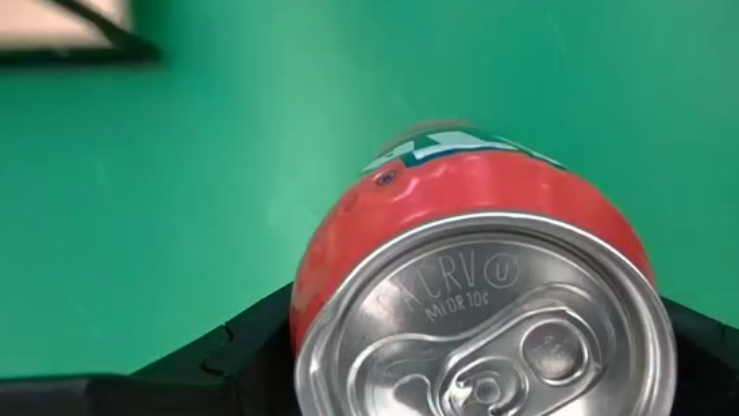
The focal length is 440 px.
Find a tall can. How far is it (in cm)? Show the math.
Pixel: (482, 332)
Edges: (295, 287), (651, 287)
Size in pixels = 651 − 295 = 356 px
Real size ≈ 6.6 cm
Depth = focal length × real size ÷ size in pixels = 440 × 6.6 ÷ 356 = 8.2 cm
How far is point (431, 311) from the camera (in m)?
0.08
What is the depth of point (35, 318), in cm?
27.7
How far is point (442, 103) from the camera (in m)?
0.29
